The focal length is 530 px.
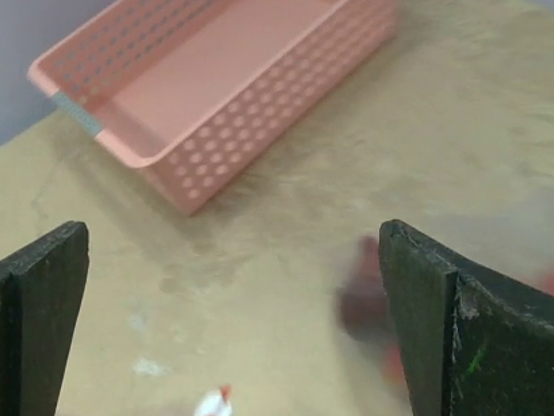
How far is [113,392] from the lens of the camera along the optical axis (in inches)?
14.25

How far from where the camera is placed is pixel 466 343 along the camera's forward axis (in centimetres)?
9.9

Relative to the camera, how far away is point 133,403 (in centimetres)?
35.5

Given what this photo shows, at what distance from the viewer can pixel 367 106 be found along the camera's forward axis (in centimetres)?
46.1

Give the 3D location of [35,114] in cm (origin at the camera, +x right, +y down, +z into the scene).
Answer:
(-27.4, -10.6, 58.0)

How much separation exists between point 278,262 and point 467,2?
32.0cm

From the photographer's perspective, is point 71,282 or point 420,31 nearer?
point 71,282

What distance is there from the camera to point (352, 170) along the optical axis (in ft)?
1.394

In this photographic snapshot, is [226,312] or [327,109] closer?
[226,312]

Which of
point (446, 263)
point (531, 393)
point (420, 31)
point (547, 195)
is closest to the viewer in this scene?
point (531, 393)

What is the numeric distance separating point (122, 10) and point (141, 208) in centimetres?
20.3

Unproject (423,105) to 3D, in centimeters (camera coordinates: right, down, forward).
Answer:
(12.1, -8.6, 44.8)

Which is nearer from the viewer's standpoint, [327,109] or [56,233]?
[56,233]

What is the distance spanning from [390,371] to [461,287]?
0.802 feet

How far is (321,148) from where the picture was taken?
0.444 metres

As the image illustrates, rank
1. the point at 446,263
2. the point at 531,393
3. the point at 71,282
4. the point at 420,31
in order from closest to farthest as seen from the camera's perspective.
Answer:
the point at 531,393
the point at 446,263
the point at 71,282
the point at 420,31

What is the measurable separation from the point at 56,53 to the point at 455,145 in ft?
1.183

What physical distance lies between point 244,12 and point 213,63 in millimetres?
81

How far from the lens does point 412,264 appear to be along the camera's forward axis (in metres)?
0.128

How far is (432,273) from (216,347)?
274mm

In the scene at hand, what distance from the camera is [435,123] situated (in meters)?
0.433

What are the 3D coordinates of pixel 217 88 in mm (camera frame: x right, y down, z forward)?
(-59, -117, 513)

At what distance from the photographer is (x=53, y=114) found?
554mm
